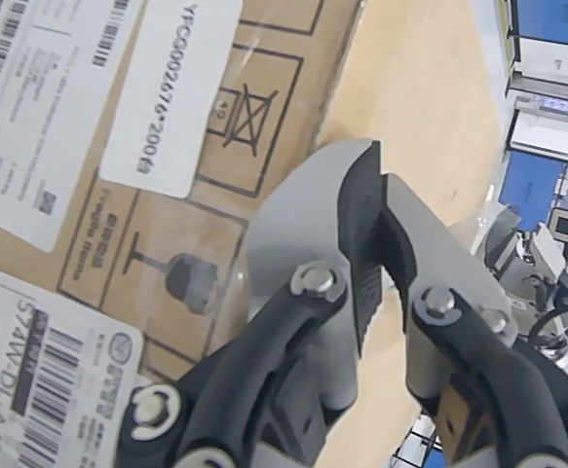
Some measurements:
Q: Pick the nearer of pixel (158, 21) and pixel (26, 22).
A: Pixel (158, 21).
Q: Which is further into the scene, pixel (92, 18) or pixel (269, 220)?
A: Pixel (92, 18).
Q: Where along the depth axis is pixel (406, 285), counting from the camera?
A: 9 cm.
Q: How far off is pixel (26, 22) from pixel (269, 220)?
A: 10 cm.
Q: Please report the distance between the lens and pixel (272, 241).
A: 10 cm.
